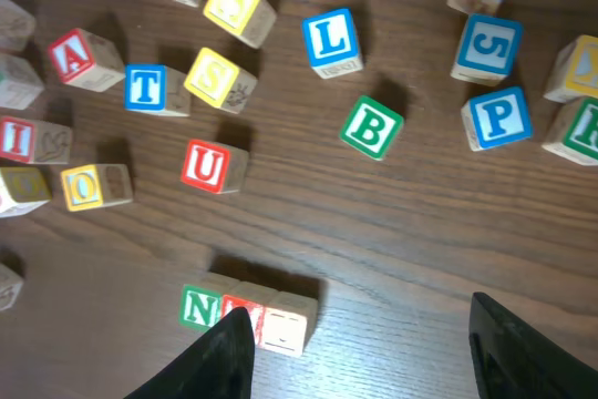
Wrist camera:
Prompt: Which of right or left would make the claim 'the yellow cube at pixel <218, 82> isn't on the gripper's ___' a lie, judging by the camera view?
1: right 2: left
Response: 2

Prompt: If a detector's box slid from the yellow-faced cube at pixel <595, 61> onto the yellow cube at pixel <218, 82> by mistake, did it slide left or right?
1: right 2: left
Response: 2

